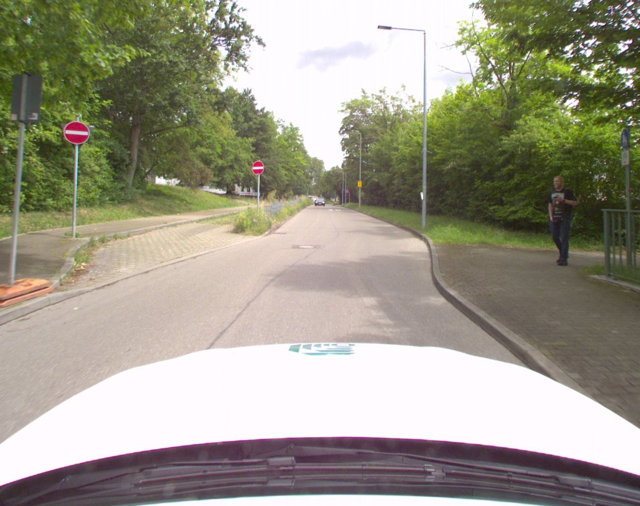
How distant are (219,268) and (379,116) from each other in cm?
4218

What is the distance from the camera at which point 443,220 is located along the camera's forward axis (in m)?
18.7

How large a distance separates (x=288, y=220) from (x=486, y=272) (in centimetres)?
1708

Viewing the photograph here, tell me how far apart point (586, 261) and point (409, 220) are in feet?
34.1

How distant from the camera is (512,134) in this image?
14.9 m

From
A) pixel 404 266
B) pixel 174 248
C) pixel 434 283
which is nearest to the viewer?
pixel 434 283

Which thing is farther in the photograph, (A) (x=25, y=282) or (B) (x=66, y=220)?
(B) (x=66, y=220)

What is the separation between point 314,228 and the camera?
60.8 ft

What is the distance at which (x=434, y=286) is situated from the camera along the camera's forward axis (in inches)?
269

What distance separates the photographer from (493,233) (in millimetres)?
12992

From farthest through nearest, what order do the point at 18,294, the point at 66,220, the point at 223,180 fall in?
the point at 223,180 > the point at 66,220 > the point at 18,294

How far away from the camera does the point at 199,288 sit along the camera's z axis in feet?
22.2

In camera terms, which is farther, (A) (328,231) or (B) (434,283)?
(A) (328,231)

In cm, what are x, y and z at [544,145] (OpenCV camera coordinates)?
(688, -324, 1227)

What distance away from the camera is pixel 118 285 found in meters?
6.95

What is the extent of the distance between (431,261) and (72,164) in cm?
1364

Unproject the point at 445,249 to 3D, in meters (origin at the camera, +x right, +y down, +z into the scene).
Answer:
(3.14, -0.11, 10.38)

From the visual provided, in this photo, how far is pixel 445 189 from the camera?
21991 mm

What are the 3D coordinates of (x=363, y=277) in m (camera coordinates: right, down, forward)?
(0.79, 0.42, 7.58)

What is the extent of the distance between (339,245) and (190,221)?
31.5 feet

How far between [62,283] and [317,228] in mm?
12597

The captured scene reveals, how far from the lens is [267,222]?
15.8 metres

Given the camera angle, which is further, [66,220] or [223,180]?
[223,180]
